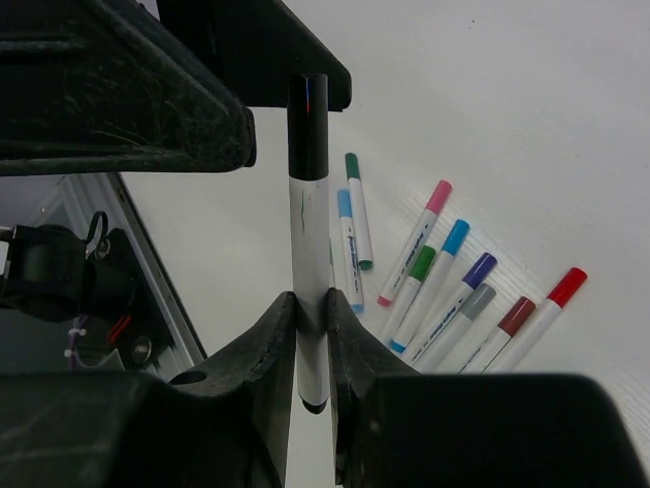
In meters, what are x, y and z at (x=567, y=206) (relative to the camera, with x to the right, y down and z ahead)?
(0.187, -0.029, 0.310)

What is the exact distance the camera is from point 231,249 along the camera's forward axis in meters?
0.45

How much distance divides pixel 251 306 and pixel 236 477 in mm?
361

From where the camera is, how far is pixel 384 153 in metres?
0.40

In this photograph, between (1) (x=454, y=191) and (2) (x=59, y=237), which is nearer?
(1) (x=454, y=191)

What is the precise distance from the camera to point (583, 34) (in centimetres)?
34.4

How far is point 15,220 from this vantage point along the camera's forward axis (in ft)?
2.16

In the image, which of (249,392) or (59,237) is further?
(59,237)

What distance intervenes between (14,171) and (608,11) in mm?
436

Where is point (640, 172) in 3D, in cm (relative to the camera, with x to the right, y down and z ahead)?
(23.2, -5.2, 29.5)

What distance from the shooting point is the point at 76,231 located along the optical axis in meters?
0.60

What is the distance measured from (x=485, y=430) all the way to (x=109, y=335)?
1.766 ft

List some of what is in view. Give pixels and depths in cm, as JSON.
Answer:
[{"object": "pen barrels", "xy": [349, 259], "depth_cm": 37.4}]

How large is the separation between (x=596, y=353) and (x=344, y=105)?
0.827 ft

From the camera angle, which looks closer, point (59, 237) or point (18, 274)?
point (18, 274)

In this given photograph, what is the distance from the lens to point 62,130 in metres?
0.09

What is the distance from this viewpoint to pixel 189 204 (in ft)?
1.66

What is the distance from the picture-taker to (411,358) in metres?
0.32
